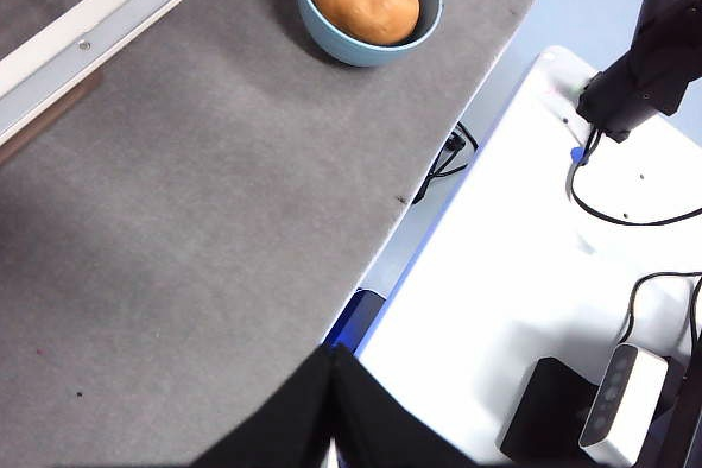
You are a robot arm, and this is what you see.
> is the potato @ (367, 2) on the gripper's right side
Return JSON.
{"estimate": true}
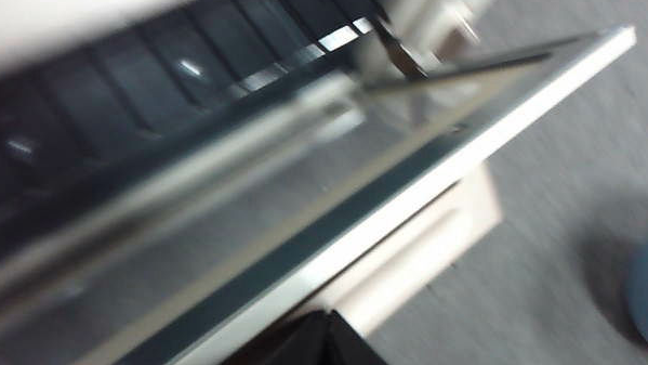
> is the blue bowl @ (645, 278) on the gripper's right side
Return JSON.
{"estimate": true}
